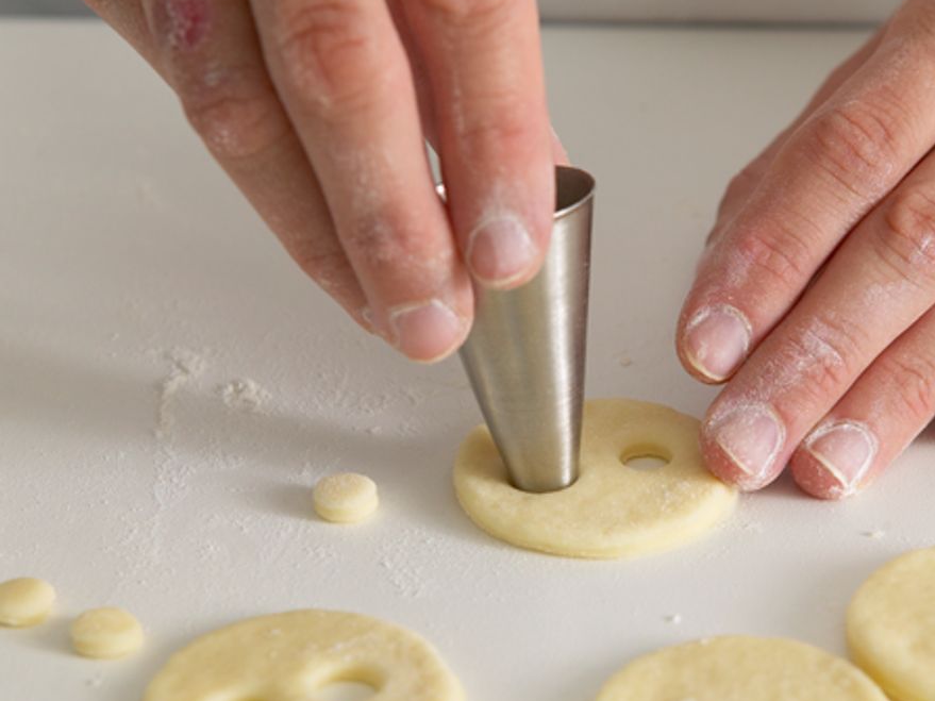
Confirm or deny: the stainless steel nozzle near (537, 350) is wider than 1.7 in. Nope
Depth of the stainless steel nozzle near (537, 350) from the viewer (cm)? ~36.4 cm
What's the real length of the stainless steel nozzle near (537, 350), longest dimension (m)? ~0.053 m
